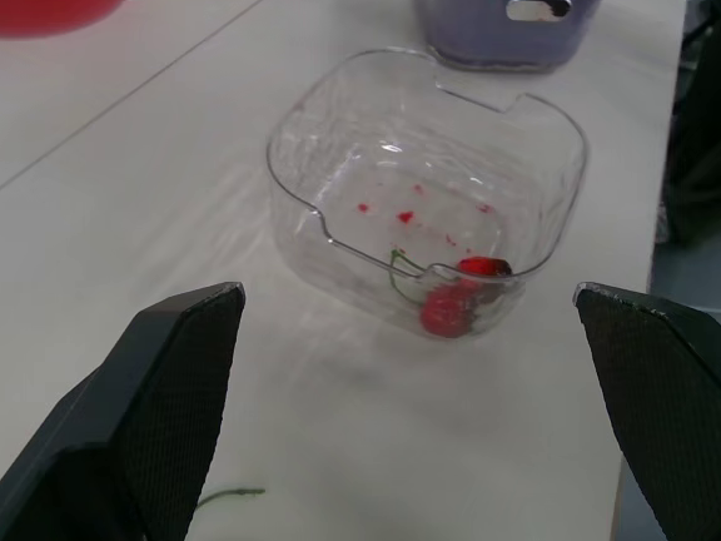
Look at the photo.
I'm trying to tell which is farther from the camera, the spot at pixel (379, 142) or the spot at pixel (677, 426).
the spot at pixel (379, 142)
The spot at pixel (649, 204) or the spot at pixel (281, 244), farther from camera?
the spot at pixel (649, 204)
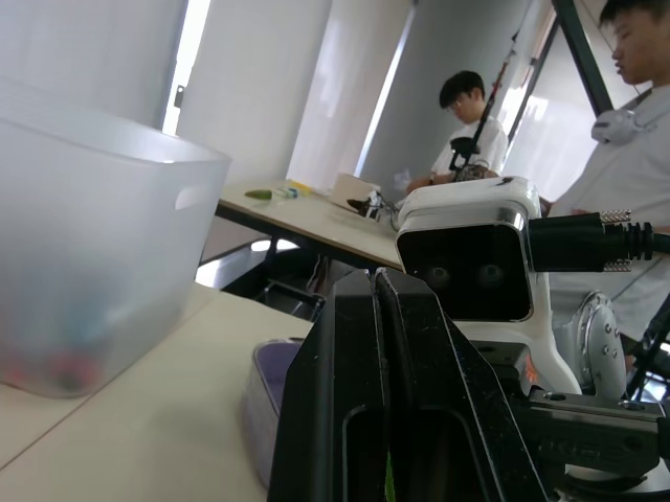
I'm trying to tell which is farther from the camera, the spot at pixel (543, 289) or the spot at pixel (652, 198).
the spot at pixel (652, 198)
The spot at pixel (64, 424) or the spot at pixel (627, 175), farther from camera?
the spot at pixel (627, 175)
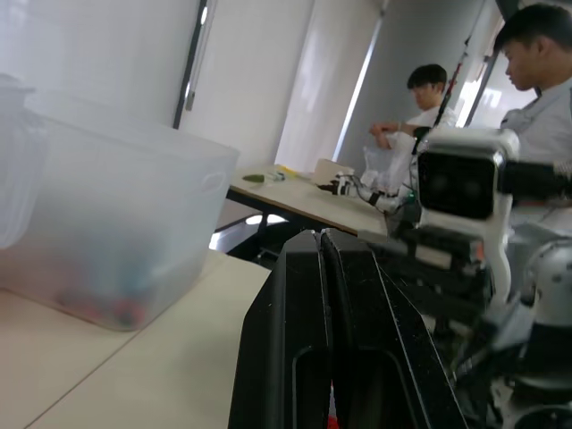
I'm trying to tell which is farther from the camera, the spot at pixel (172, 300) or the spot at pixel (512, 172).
the spot at pixel (172, 300)
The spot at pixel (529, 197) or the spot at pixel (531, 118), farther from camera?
the spot at pixel (531, 118)
